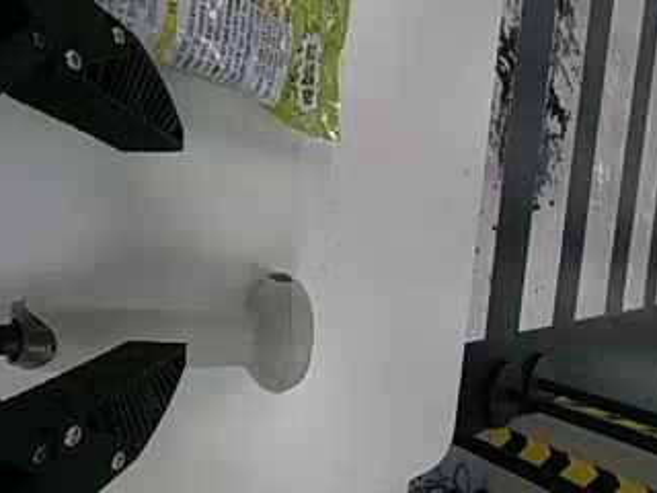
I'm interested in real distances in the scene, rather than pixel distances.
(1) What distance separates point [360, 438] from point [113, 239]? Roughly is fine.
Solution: Around 28 cm, point to point.
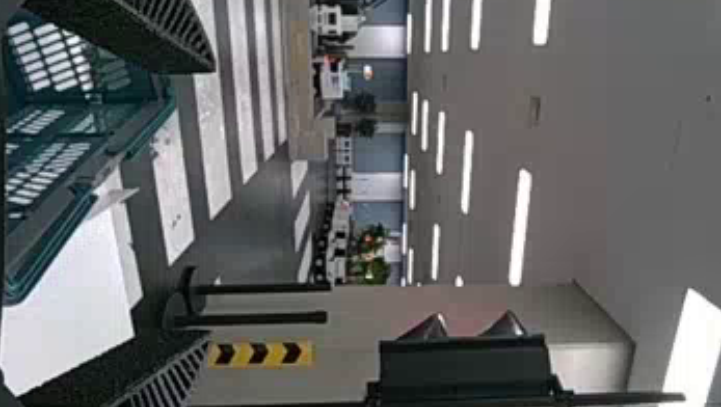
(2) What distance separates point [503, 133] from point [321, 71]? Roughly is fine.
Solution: Around 488 cm, point to point.
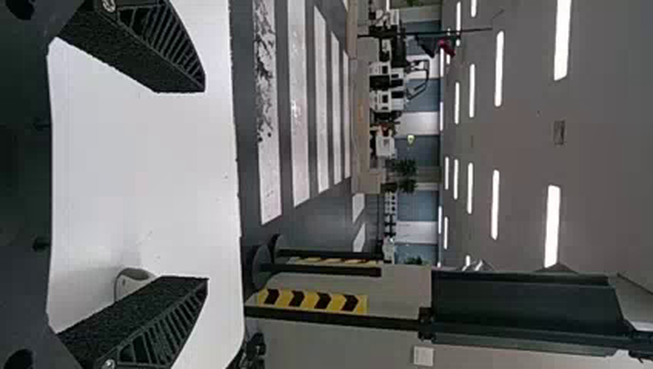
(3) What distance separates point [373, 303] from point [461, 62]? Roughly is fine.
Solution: Around 897 cm, point to point.
